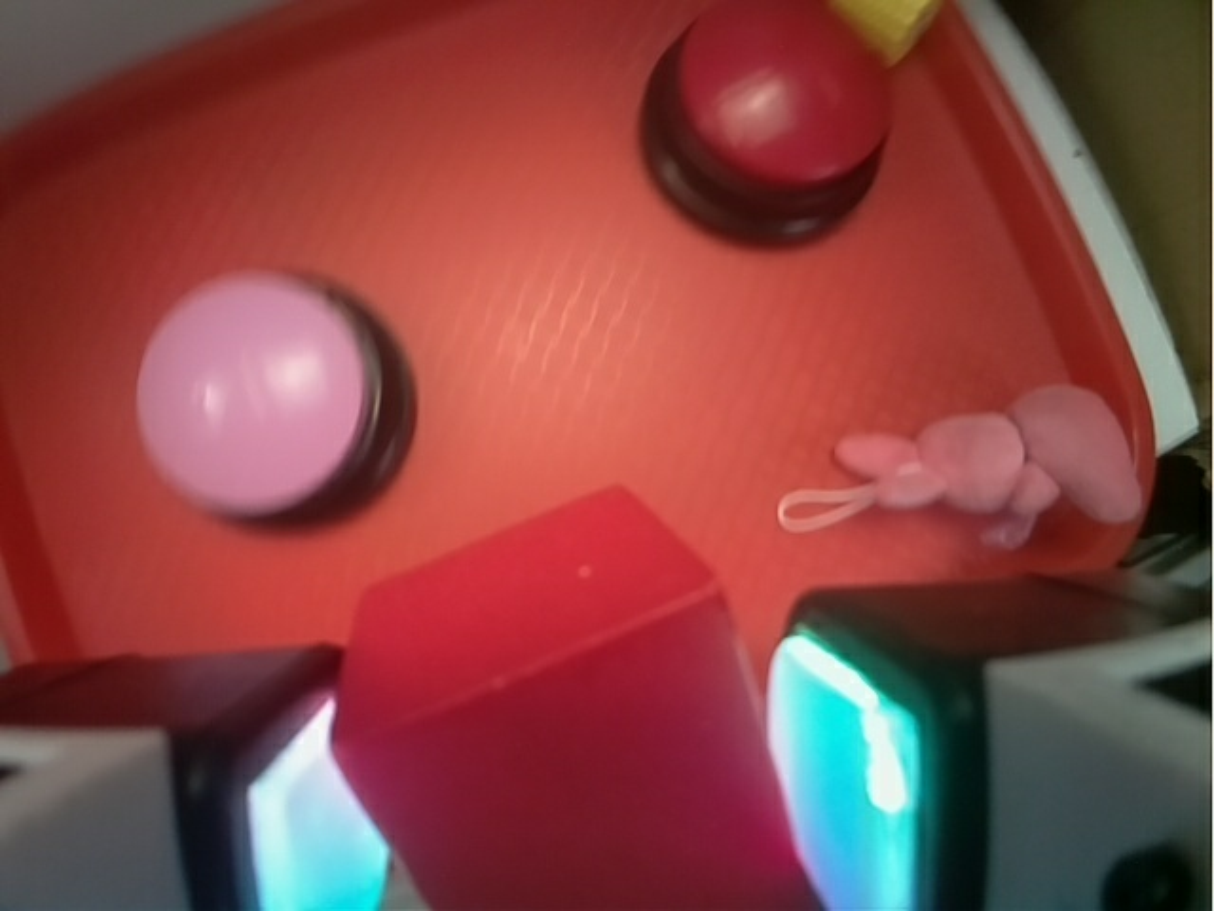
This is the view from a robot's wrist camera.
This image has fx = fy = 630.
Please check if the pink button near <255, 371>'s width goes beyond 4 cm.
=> Yes.
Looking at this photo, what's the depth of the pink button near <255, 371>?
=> It's roughly 18.5 cm from the lens.
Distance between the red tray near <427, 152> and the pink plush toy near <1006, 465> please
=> They're about 22.5 cm apart.
